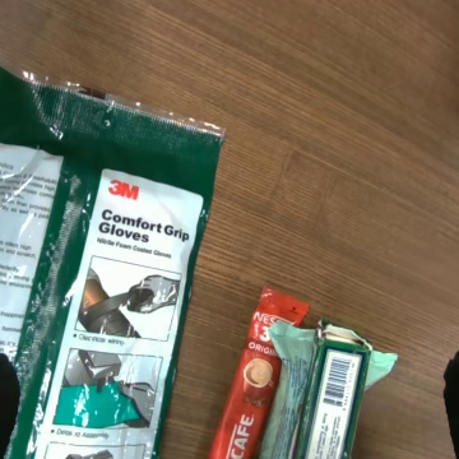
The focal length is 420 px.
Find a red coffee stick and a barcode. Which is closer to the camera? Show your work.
Red coffee stick: pixel (279, 307), depth ≈ 25.5 cm
Barcode: pixel (339, 365), depth ≈ 20.1 cm
Depths: 20.1 < 25.5
Answer: barcode
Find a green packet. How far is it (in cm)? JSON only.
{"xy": [70, 204], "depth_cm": 21.2}
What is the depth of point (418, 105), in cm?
31.3
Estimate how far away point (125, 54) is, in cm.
24.0
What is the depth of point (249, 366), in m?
0.25
